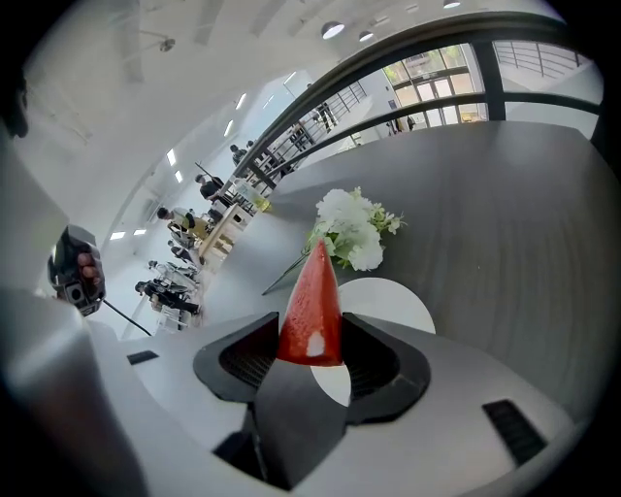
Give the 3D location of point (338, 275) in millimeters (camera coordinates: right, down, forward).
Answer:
(43, 49, 229)

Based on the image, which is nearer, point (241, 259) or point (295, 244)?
point (295, 244)

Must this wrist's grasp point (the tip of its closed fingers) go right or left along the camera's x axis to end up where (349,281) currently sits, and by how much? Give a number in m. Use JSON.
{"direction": "right", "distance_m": 0.062}

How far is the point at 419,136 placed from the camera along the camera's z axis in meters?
0.272

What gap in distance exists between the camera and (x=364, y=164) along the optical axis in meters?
0.354

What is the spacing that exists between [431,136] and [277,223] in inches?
20.01

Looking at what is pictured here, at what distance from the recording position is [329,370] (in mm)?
146

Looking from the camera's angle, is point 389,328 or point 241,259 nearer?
point 389,328

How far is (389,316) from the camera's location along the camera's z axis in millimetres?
149

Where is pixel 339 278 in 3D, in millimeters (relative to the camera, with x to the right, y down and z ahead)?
(44, 53, 225)

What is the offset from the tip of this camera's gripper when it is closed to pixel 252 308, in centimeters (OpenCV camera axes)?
(-13.3, 10.1, 21.6)

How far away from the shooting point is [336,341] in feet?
0.256

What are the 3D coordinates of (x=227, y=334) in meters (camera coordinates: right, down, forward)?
(-0.042, 0.045, 0.061)

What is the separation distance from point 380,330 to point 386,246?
16.0 cm

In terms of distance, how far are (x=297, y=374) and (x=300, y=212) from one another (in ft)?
1.262

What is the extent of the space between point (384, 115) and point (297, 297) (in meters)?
0.617

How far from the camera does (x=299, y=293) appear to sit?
9.4cm

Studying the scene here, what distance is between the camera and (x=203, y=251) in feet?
5.485

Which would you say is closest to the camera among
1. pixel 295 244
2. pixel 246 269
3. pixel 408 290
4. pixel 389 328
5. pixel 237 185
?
pixel 389 328

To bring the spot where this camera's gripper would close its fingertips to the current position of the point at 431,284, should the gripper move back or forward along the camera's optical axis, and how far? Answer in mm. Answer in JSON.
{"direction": "forward", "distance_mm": 30}

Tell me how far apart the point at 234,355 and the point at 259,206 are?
0.677m

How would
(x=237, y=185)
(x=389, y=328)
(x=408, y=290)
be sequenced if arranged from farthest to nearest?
1. (x=237, y=185)
2. (x=408, y=290)
3. (x=389, y=328)

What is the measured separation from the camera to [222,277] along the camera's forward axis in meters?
0.568

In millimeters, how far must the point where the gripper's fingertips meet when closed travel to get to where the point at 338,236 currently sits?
131

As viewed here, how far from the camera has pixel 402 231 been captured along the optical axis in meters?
0.196

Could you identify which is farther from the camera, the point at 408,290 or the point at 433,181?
the point at 433,181

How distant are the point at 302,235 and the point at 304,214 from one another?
83 mm
